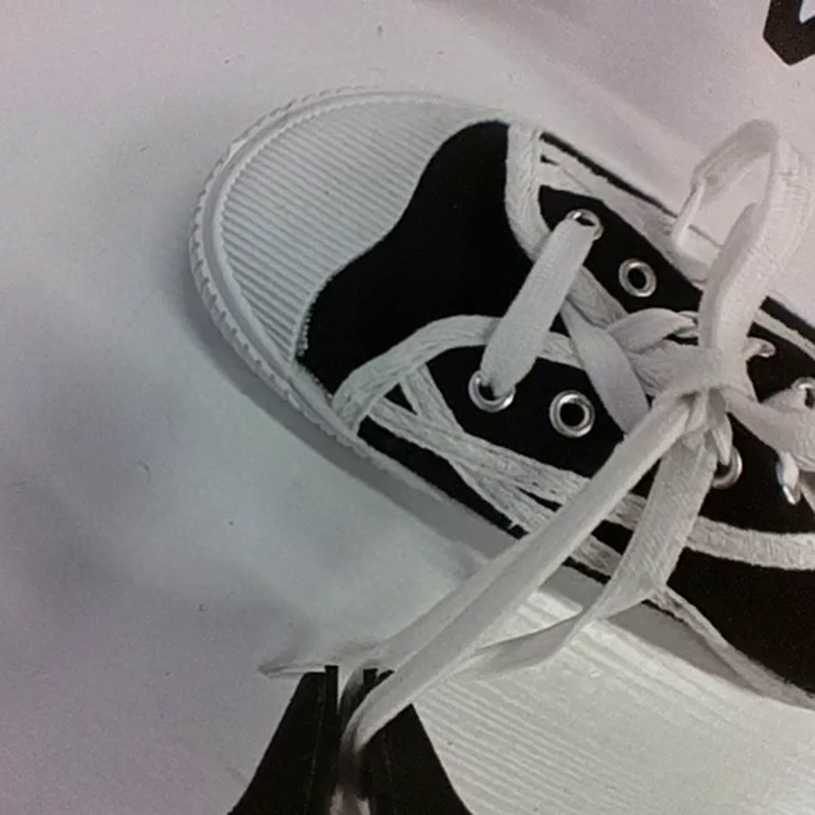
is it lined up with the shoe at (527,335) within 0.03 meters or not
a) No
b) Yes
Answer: a) No
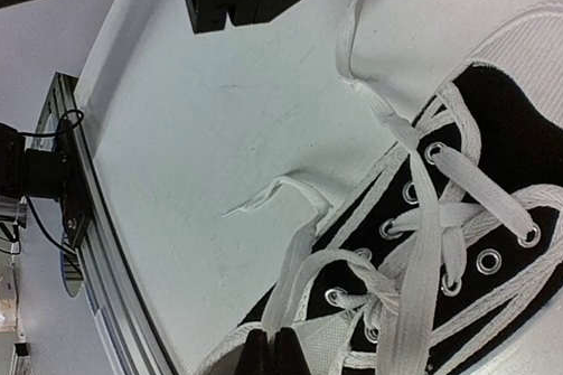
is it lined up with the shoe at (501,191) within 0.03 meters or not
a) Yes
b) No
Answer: b) No
